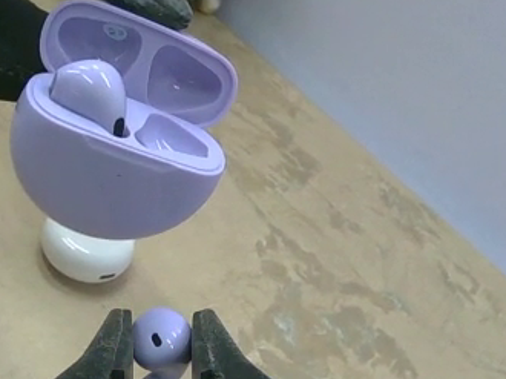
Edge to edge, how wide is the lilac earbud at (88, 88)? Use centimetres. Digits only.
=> 1.6
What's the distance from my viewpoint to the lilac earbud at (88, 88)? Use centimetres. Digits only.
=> 12.6
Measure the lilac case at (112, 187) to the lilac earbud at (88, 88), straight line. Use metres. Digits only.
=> 0.022
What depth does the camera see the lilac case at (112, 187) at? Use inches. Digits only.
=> 5.3
